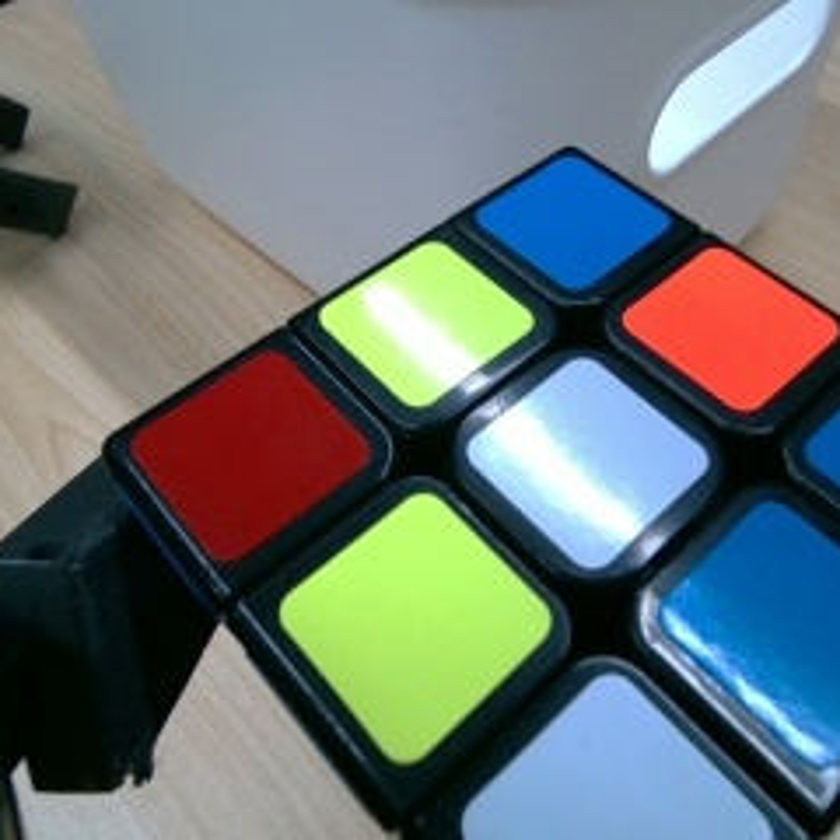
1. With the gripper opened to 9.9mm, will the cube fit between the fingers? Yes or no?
no
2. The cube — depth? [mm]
~66mm
